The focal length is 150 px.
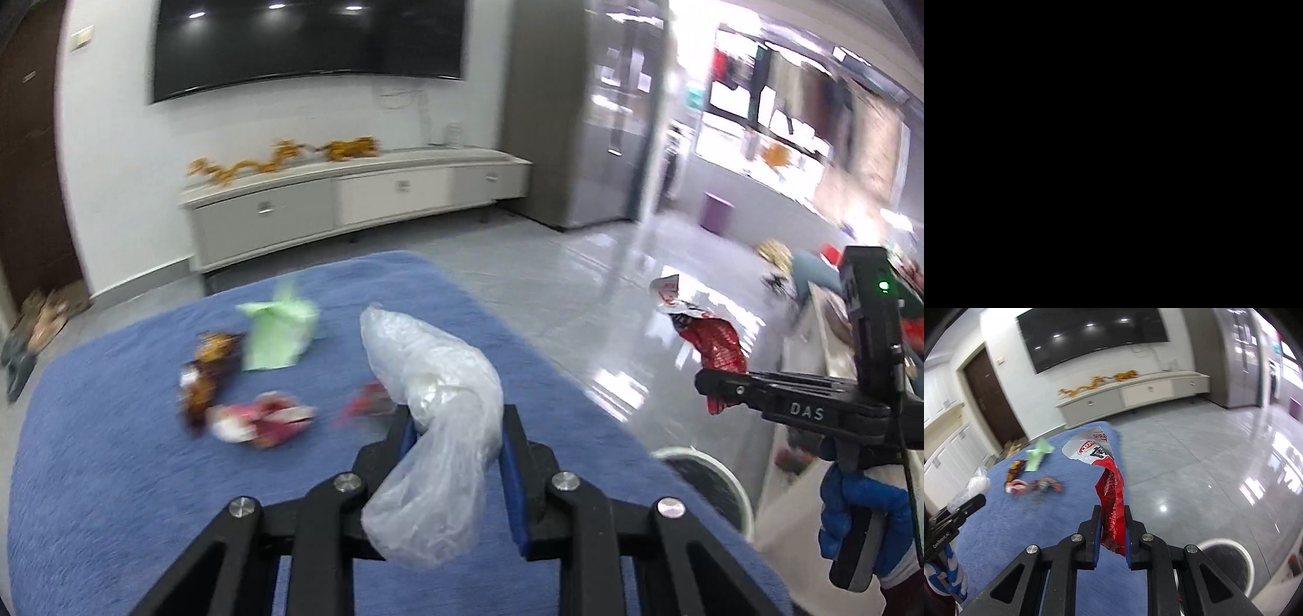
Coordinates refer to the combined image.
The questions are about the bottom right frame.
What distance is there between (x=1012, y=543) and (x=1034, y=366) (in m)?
1.639

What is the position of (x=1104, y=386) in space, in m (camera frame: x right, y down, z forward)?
(-0.071, -0.917, 1.328)

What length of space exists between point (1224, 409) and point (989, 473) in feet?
7.120

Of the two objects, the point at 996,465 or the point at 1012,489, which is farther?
the point at 996,465

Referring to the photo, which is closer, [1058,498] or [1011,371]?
[1058,498]

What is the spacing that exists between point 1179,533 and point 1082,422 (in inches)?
51.83

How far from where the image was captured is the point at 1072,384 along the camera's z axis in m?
1.367

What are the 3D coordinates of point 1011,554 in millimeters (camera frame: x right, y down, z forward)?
(-183, 148, 190)

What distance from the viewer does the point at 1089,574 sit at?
14.9 cm

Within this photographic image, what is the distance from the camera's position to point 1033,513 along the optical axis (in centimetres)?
24.6

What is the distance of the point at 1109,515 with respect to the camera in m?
0.101

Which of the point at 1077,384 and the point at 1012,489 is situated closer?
the point at 1012,489

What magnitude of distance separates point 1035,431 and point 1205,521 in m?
1.950

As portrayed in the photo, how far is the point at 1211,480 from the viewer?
2.329 ft

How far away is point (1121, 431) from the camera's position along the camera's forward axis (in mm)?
1340

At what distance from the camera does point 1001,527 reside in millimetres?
242

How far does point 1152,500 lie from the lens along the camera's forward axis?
2.436 ft
